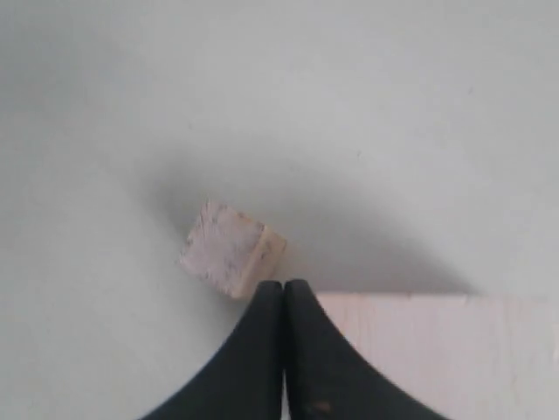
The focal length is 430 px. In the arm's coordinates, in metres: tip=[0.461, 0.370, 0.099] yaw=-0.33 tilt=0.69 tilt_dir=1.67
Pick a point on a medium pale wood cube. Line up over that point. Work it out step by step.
Medium pale wood cube: pixel (233, 253)
Where the gripper would land: (350, 313)
Offset right in the image ≈ -0.053 m
Offset up in the image ≈ 0.028 m
Image right, in the arm's axes = (cos(yaw), sin(yaw)) = (cos(-0.33), sin(-0.33)) = (0.946, -0.324)
Image up, in the arm's axes = (-sin(yaw), cos(yaw)) = (0.324, 0.946)
Move = offset right × image right + offset up × image up = -0.053 × (0.946, -0.324) + 0.028 × (0.324, 0.946) = (-0.041, 0.044) m
Goal = tip + move = (0.461, 0.370) + (-0.041, 0.044) = (0.420, 0.414) m
Distance to move = √((-0.041)² + 0.044²) = 0.060 m
Already lined up (within 0.02 m)? 0.060 ≥ 0.02, so no
